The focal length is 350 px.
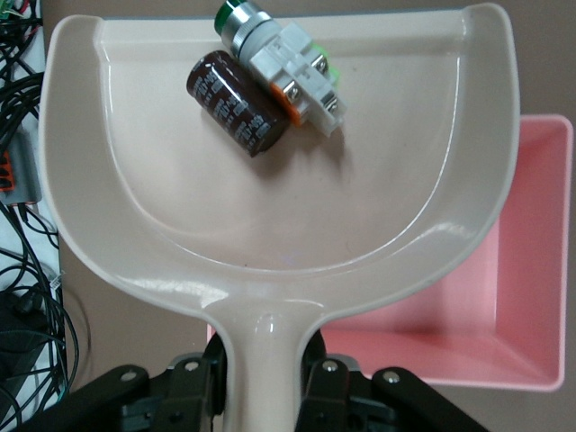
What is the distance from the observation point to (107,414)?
9.8 centimetres

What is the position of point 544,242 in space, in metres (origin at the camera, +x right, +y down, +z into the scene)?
(0.233, 0.021, 0.317)

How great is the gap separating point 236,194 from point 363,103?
8.9cm

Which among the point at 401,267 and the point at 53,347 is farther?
the point at 53,347

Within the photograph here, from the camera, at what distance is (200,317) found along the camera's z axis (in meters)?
0.140

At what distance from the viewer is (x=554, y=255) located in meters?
0.305

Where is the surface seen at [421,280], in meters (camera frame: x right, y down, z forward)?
(0.054, 0.025, 0.143)

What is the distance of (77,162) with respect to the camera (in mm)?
174

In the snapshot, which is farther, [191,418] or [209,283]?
[209,283]

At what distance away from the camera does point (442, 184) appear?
7.46 inches

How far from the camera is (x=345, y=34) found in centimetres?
19.7

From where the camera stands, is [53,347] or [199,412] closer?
[199,412]

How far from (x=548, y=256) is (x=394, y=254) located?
22.5 cm

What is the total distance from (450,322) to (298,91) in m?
0.338

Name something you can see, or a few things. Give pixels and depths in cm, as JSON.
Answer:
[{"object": "dark brown cylinder", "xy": [236, 101], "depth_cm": 18.7}, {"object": "pink bin", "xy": [508, 271], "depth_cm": 37.2}, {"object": "beige dustpan", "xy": [297, 211], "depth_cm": 19.9}]

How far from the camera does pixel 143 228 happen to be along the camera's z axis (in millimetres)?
189

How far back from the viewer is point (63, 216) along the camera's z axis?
0.150 metres

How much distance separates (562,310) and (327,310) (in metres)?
0.269
